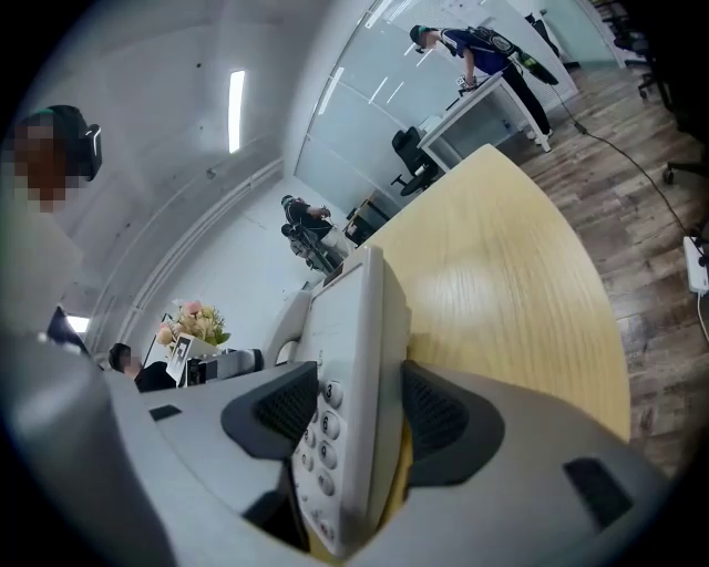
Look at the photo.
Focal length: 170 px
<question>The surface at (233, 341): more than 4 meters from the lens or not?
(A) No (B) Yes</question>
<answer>(A)</answer>
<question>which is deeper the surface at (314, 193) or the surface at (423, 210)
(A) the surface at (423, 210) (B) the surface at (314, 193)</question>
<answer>(B)</answer>
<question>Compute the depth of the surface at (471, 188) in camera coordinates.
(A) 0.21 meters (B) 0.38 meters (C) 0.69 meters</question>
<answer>(A)</answer>
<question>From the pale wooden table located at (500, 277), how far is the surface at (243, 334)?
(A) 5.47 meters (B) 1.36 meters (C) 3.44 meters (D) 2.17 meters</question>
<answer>(C)</answer>
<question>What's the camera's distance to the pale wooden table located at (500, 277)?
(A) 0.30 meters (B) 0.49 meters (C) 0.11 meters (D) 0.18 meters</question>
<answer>(C)</answer>
